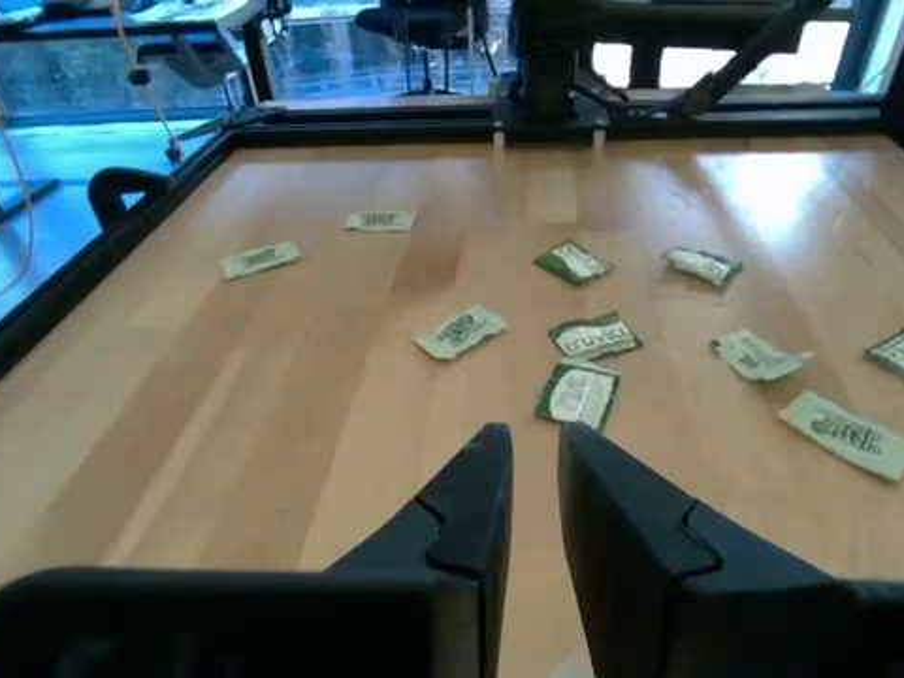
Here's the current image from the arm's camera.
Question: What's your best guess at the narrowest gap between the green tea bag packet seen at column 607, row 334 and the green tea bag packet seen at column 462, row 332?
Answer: 3cm.

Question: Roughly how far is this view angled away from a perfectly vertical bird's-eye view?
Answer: 53°.

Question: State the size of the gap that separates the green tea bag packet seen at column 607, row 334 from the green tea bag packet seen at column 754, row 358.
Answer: 4cm.

